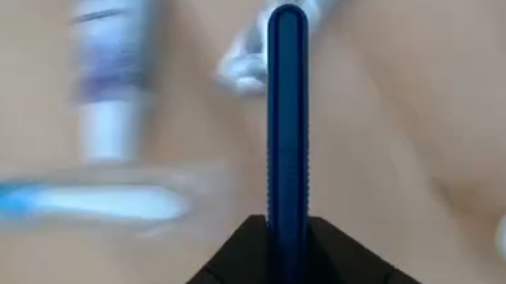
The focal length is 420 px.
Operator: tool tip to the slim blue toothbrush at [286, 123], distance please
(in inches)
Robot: 1.3
